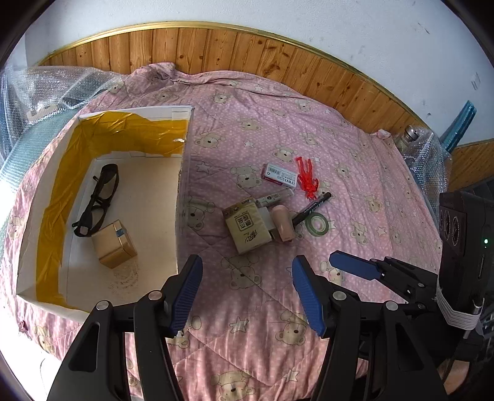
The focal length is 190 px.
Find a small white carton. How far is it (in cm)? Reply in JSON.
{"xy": [279, 175], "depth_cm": 37.1}
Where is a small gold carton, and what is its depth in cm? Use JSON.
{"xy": [114, 244], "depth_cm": 20.2}
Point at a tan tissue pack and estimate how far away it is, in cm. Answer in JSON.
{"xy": [247, 227], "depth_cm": 27.9}
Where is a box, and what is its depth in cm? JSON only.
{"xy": [182, 172], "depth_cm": 20.1}
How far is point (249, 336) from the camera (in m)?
0.226
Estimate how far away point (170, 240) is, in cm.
27.2
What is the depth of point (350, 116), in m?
0.616
